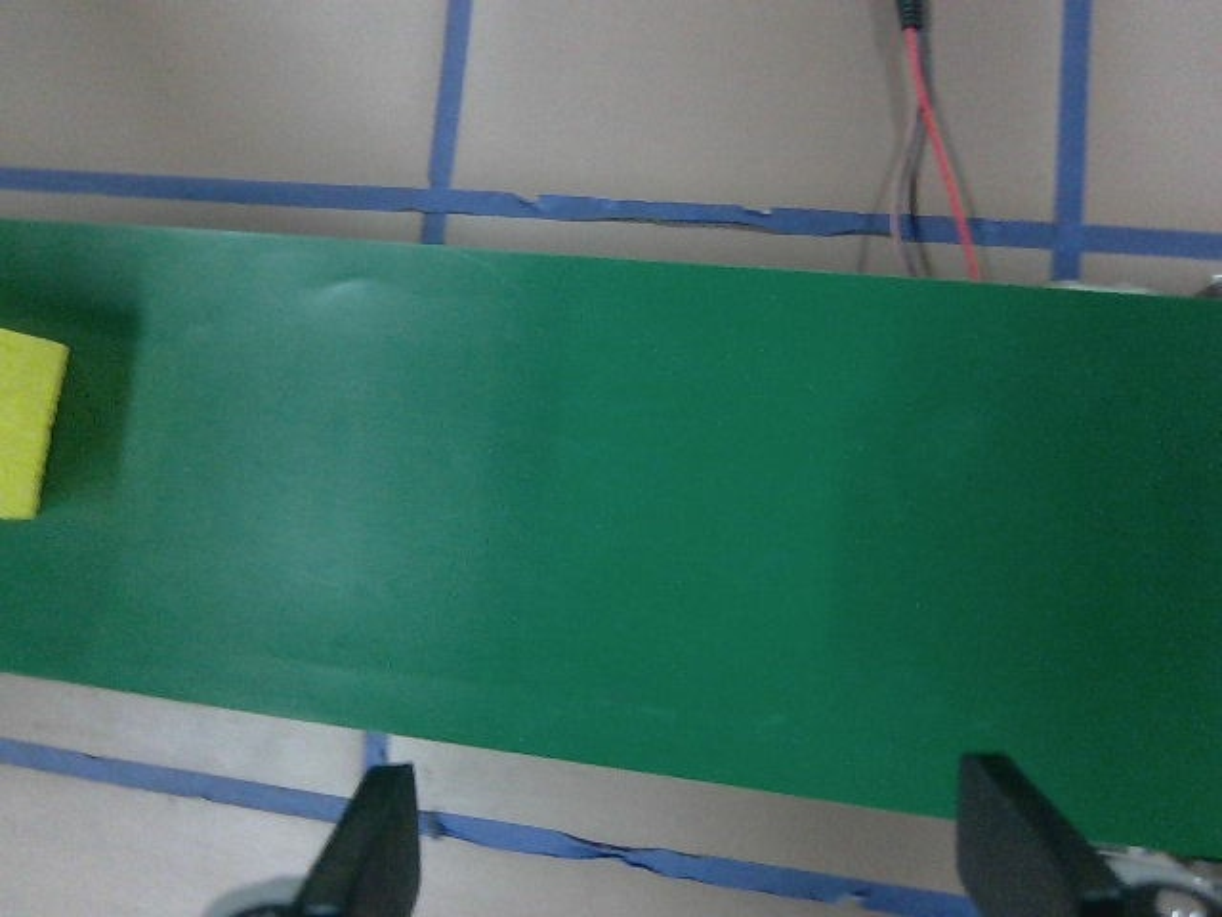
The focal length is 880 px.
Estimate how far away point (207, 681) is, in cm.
27.8
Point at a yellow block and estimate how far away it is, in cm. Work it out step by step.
Pixel: (31, 362)
Opposite edges: (34, 339), (34, 516)
Size in pixels = 516 - 339 = 177 px
Actual size ≈ 5.9 cm
Depth = focal length * actual size / size in pixels = 880 * 5.9 / 177 = 29.3 cm
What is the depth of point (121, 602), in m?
0.287
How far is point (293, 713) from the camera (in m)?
0.272
